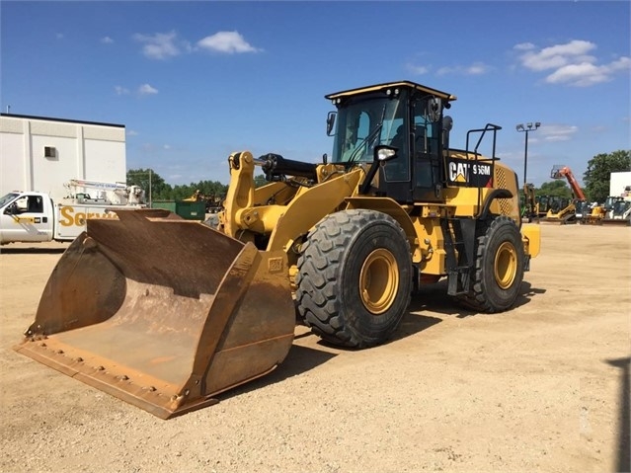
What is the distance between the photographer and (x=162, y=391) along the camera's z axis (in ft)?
12.4

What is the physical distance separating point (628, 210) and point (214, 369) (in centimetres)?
4162

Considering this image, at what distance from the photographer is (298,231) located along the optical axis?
5.27 meters

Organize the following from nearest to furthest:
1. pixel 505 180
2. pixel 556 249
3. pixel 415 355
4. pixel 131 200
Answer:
1. pixel 415 355
2. pixel 505 180
3. pixel 556 249
4. pixel 131 200

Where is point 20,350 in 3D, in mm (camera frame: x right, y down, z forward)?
(-2729, 1050, 4938)

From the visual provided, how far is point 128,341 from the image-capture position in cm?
494

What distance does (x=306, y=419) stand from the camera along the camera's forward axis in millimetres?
3607

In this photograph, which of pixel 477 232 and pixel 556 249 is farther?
pixel 556 249

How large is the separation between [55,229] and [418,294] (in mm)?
11958

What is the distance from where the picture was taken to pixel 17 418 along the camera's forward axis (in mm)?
3625

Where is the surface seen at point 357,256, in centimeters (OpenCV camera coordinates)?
(39, 18, 493)

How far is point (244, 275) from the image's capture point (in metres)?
3.91

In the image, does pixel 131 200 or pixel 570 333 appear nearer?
pixel 570 333

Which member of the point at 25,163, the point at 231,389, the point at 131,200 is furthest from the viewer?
the point at 25,163

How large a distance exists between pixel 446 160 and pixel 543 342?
2.71 meters

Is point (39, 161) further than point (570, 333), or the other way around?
point (39, 161)

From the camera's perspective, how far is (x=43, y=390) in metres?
4.11

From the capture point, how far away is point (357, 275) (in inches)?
195

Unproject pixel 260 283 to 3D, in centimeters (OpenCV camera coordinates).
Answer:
(-42, 36, 404)

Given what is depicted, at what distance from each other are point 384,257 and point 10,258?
39.7 ft

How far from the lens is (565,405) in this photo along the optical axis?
154 inches

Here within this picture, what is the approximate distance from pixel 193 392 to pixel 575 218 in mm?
41702

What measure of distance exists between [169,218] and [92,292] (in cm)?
150
